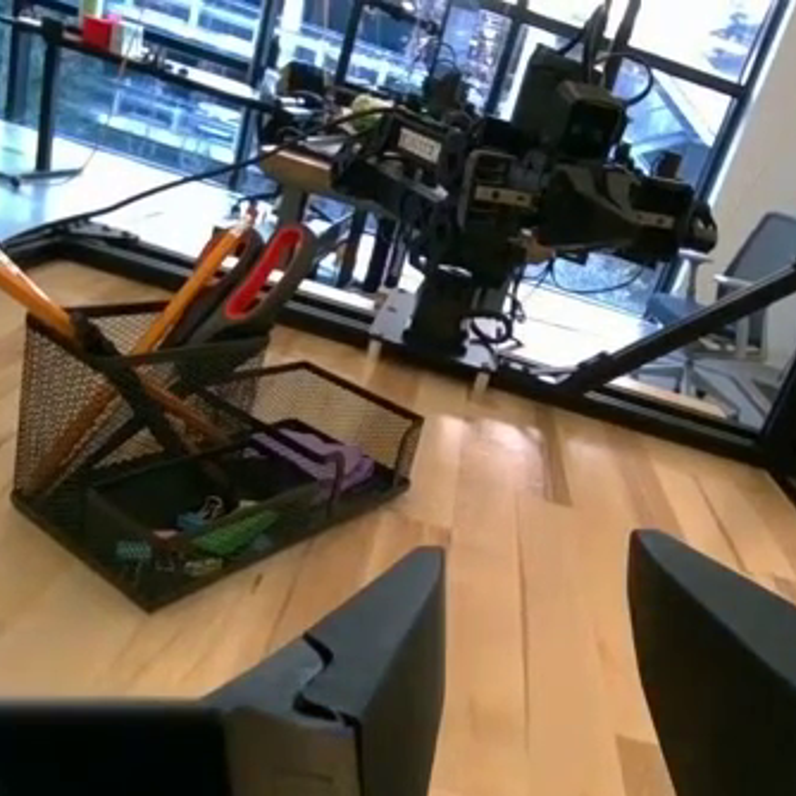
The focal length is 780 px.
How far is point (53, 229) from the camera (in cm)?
73.4
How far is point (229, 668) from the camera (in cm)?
31.9
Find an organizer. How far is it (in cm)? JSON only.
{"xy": [170, 499], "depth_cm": 39.2}
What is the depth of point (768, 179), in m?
3.847
